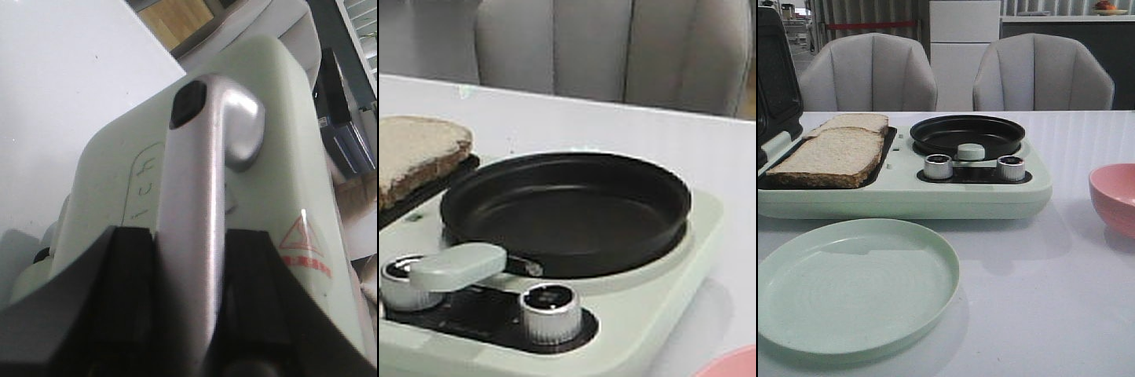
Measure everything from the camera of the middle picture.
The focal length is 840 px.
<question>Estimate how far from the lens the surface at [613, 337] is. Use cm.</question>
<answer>42.9 cm.</answer>
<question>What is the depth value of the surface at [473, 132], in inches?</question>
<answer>36.1 in.</answer>
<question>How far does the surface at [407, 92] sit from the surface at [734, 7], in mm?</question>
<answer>516 mm.</answer>
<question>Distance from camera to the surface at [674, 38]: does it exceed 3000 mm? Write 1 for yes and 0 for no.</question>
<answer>0</answer>
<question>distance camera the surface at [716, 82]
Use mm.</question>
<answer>1274 mm.</answer>
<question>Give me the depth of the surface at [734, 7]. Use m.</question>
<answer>1.263 m.</answer>
